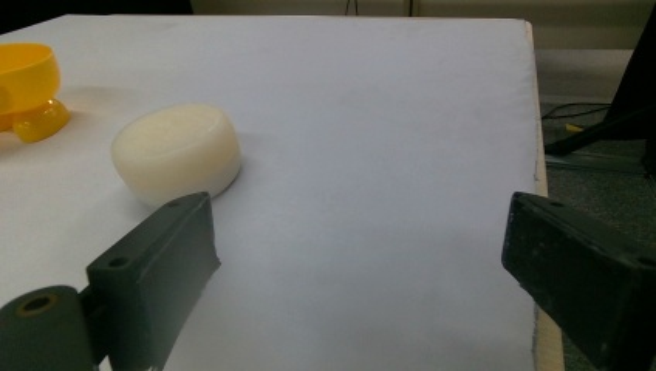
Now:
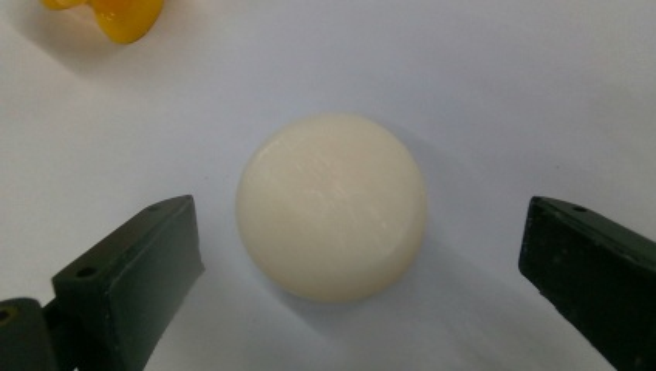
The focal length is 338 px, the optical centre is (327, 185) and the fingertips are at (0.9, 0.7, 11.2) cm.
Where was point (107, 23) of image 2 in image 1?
[22, 131]
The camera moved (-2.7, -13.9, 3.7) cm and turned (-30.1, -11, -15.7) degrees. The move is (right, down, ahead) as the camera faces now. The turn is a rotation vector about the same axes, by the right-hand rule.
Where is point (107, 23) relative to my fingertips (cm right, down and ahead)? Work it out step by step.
Match in image 1: (22, 131)
Lens distortion: small
With the camera's turn undone = (22, 131) rotated by (30.1, 11, 15.7) degrees = (104, -157)
Disparity in y = -157 - 23 = -180 px
Pixels from centre = -157 - 185 = -342 px
Depth = (focal length · move down - pixels from centre · move ahead) / disparity = (338 · (-13.9) - (-342) · 3.7) / (-180) = (-4698.2 - (-1265.4)) / (-180) = -3432.8 / (-180) = 19.1 cm
Right of the camera ≈ -12.6 cm
Down from the camera ≈ -9.2 cm
From the fingertips = (right, down, depth) - fingertips = (-12.6, -9.2, 19.1) - (0.9, 0.7, 11.2) = (-13.5, -9.9, 7.9) cm
Between the fingers? no
